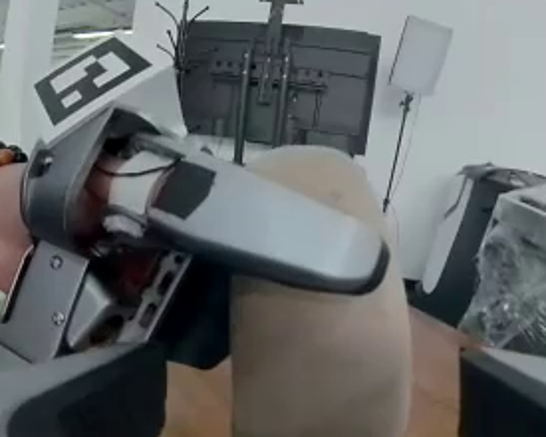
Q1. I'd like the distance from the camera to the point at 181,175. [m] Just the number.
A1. 0.12

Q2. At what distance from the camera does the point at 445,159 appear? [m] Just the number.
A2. 1.62

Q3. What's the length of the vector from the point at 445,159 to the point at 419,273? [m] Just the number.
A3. 0.76

